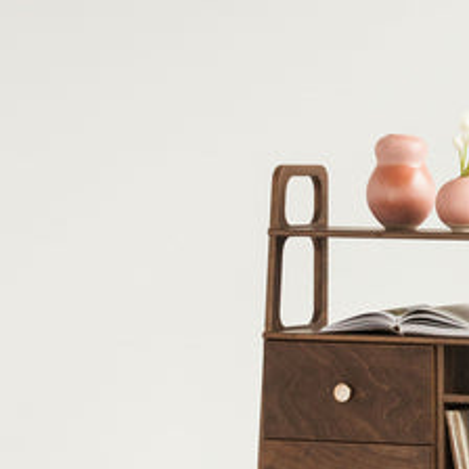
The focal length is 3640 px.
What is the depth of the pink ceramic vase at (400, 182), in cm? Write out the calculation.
Opposite edges: (400, 134), (400, 230)
Physical span: about 21.7 cm
Span in the image = 230 - 134 = 96 px
Depth = focal length * physical span / span in the image = 3640 * 21.7 / 96 = 822.8 cm
